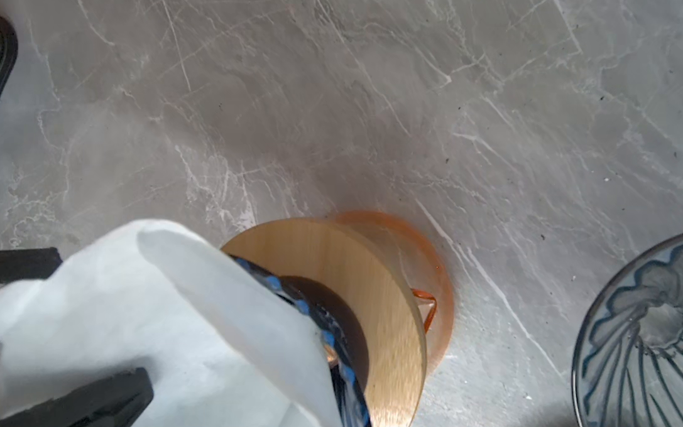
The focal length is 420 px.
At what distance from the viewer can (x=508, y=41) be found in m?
0.226

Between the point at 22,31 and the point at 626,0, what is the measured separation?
0.398 m

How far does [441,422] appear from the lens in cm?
24.8

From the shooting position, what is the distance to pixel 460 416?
0.243 metres

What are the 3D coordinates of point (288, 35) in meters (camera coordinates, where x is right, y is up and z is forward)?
(-0.031, 0.102, 0.270)

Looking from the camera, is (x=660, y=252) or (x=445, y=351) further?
(x=445, y=351)

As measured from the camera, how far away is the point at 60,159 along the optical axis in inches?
13.20

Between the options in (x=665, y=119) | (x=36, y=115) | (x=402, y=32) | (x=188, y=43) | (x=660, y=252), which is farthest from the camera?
(x=36, y=115)

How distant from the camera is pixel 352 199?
261 millimetres

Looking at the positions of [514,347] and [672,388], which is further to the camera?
[514,347]

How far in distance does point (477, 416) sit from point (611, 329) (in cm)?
11.6

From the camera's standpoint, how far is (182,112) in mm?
298

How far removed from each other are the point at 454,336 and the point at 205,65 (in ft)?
0.740

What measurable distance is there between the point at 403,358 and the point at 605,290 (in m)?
0.077

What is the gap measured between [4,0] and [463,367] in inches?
15.84

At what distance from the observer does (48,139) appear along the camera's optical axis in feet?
1.108

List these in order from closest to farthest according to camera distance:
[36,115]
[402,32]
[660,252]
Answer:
[660,252], [402,32], [36,115]

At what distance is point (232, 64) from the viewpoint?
11.18 inches

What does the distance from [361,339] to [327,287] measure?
0.022 metres

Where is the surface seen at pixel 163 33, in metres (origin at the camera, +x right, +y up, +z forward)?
(-0.115, 0.111, 0.300)

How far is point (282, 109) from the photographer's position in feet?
0.897

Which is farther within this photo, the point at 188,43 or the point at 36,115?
the point at 36,115

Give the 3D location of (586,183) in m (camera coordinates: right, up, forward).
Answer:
(0.133, 0.015, 0.215)
